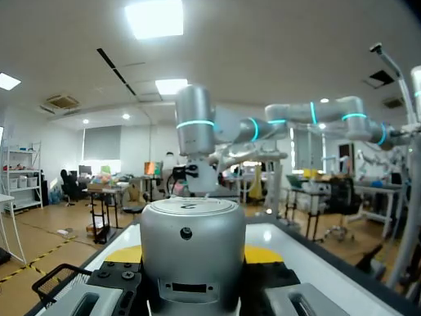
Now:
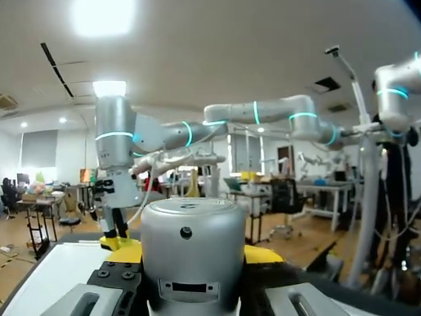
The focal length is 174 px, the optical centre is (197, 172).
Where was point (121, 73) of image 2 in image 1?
[181, 72]
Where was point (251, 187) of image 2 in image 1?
[312, 185]
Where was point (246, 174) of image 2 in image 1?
[308, 172]
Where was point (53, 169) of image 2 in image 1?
[117, 161]
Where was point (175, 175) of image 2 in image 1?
[239, 170]
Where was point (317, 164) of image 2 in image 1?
[375, 164]
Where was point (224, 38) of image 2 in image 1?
[277, 34]
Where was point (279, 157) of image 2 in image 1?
[340, 155]
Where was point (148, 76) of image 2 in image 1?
[209, 74]
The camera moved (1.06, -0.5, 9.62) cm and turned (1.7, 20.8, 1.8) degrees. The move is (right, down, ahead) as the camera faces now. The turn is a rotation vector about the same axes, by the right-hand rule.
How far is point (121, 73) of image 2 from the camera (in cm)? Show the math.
Same point in image 1: (181, 72)
Lens distortion: too large to triangulate
Depth by eye ≈ 228.9 cm
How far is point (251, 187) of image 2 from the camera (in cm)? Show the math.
Same point in image 1: (312, 185)
Lens distortion: too large to triangulate
Depth by eye ≈ 450.9 cm
